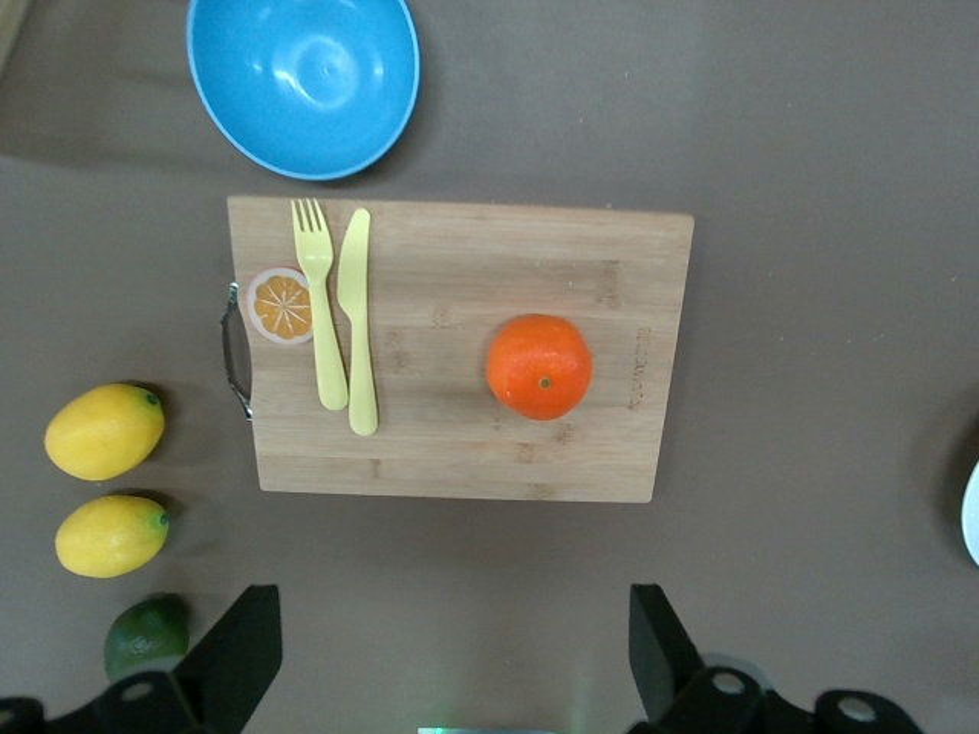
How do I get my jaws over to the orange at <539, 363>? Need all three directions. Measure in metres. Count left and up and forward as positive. -0.040, 0.049, 0.237
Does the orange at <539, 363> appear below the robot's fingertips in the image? no
